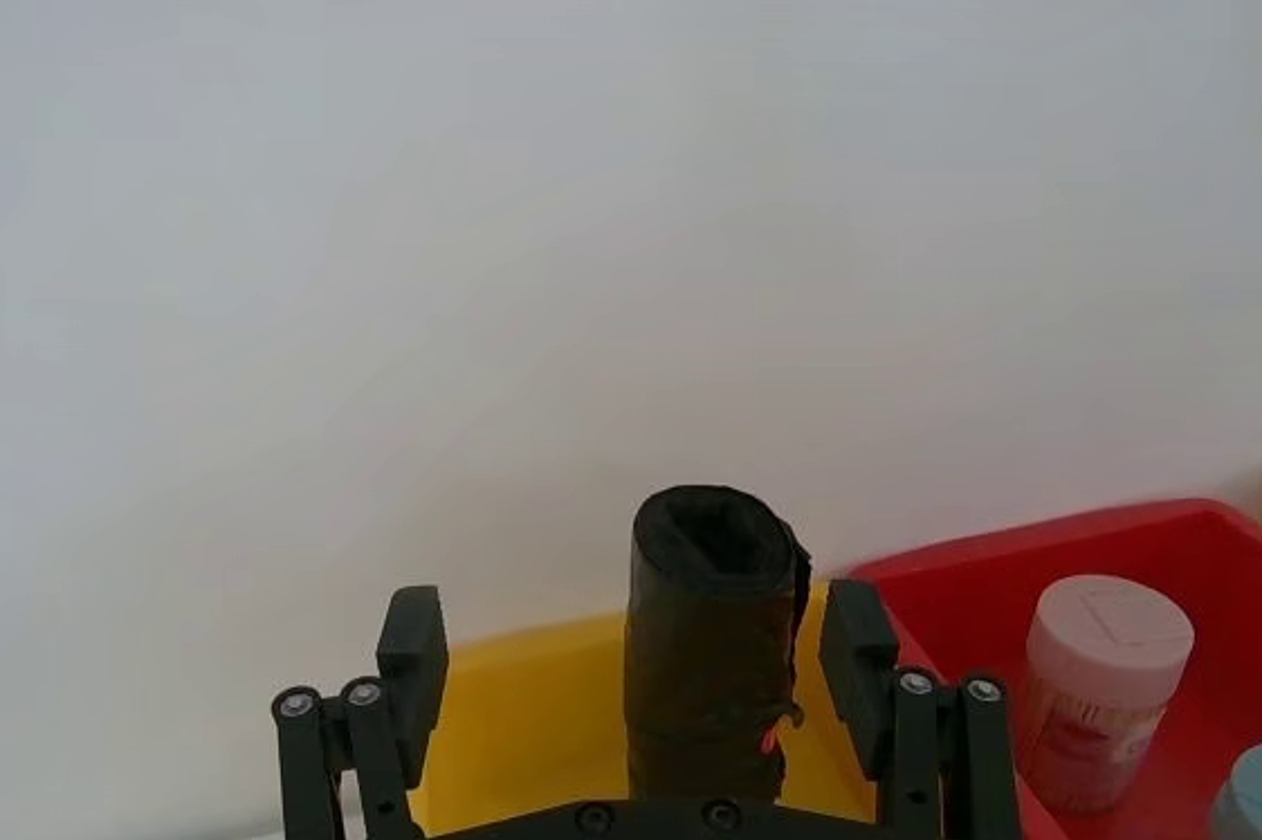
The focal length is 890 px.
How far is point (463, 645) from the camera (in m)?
0.35
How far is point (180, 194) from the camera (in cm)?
22.6
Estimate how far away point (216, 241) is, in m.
0.23
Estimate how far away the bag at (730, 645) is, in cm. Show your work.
Physical span ≈ 4.8 cm
Opposite edges: (624, 639), (797, 649)
Apparent span = √((797 − 624)² + (649 − 639)²) = 173 px
Depth = focal length × physical span ÷ apparent span = 890 × 4.8 ÷ 173 = 24.7 cm
